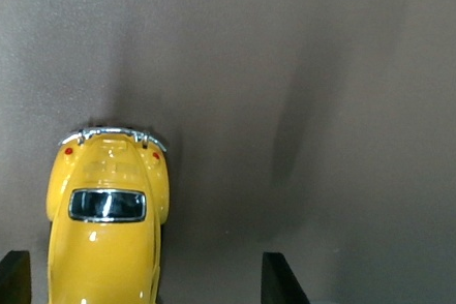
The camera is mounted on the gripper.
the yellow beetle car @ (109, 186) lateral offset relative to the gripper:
0.011 m to the left
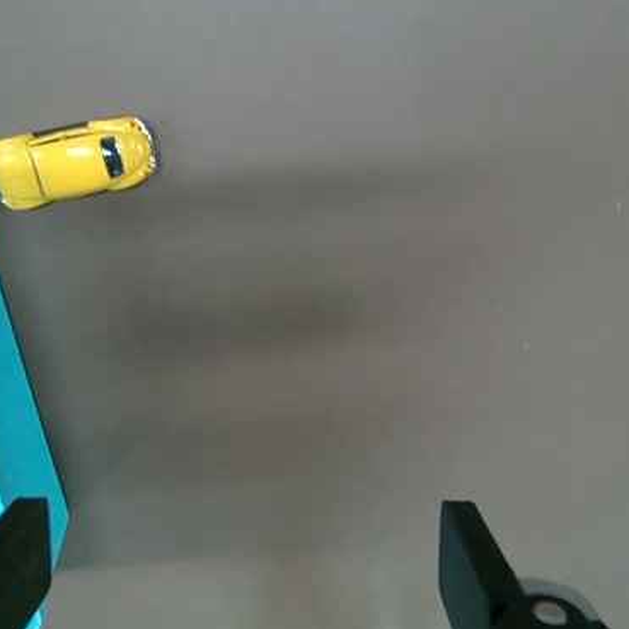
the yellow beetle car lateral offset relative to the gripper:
0.145 m to the left
